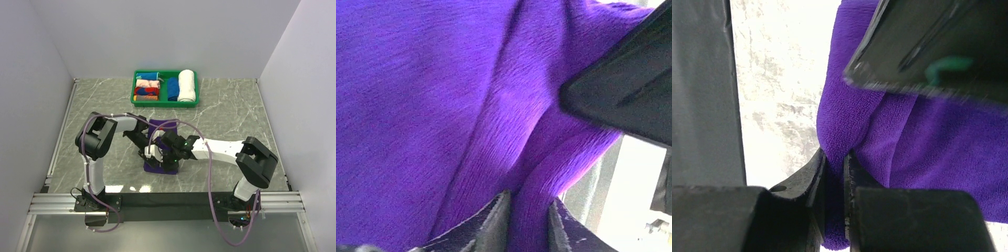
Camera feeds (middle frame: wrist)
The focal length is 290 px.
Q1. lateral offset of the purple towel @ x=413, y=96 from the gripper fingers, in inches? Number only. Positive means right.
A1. -1.5

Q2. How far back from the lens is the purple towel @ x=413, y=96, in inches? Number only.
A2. 4.1

